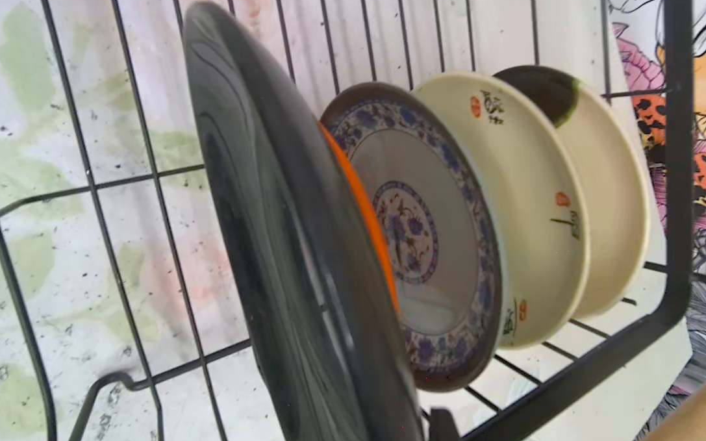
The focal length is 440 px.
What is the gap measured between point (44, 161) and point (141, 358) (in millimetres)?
110

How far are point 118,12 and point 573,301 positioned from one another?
0.263m

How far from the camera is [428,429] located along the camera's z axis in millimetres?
84

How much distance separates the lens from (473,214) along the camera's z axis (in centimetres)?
18.6

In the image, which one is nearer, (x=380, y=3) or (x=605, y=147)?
(x=605, y=147)

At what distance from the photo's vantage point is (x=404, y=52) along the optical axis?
0.297 m

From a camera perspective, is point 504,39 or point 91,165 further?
point 504,39

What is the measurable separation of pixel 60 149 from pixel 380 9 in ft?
0.642

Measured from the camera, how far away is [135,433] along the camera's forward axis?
0.277 metres

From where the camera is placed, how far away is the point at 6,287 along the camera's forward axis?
0.242m

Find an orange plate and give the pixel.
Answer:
[363,204]

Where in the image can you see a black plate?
[288, 245]

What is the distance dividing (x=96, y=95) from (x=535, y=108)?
0.722ft

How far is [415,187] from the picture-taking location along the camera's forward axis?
216 millimetres

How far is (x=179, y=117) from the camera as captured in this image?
0.256 m

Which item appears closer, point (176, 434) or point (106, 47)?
point (106, 47)

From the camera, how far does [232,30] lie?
0.087 m

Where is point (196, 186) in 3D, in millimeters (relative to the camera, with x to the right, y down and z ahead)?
(-87, -19, 265)

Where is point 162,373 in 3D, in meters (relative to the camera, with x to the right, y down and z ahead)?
(-0.106, 0.081, 0.276)
